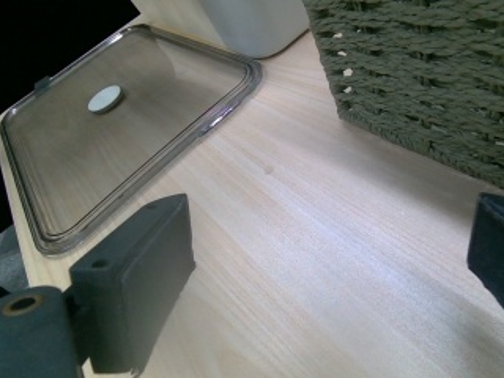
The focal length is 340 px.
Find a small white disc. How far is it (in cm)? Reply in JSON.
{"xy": [104, 100], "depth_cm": 32.5}
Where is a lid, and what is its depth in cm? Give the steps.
Position in the image: (104, 122)
Edges: (20, 196), (198, 43)
Size in the image = √((198 − 20)² + (196 − 43)²) = 235 px
Real size ≈ 20.4 cm
Depth = focal length × real size / size in the image = 340 × 20.4 / 235 = 29.5 cm
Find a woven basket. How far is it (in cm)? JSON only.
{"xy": [487, 82], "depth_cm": 11.5}
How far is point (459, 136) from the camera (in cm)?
14.1
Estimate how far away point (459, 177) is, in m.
0.155
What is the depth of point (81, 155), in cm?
28.8
